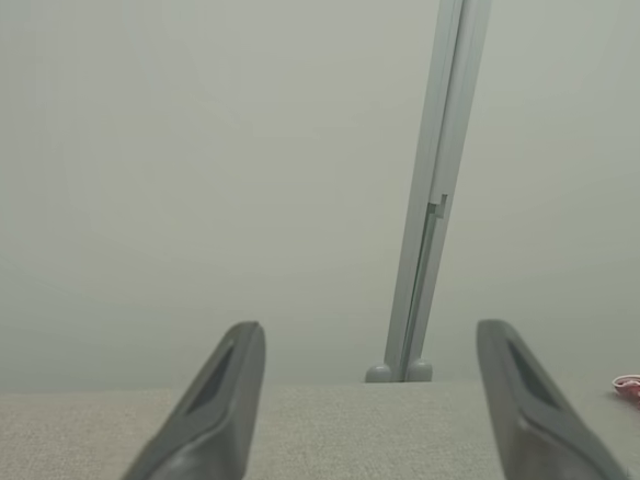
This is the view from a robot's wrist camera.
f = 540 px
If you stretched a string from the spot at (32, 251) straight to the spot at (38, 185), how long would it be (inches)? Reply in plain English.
The spot at (32, 251) and the spot at (38, 185) are 3.0in apart.
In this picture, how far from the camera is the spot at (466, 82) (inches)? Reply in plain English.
The depth of the spot at (466, 82) is 27.7in.
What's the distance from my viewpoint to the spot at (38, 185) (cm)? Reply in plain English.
Along the camera's viewing axis, the spot at (38, 185) is 64.0cm out.
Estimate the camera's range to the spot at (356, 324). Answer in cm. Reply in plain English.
The range from the camera to the spot at (356, 324) is 76.6cm.
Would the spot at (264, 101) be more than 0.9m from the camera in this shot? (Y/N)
N
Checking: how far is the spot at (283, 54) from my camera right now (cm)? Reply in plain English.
The spot at (283, 54) sits 65.3cm from the camera.
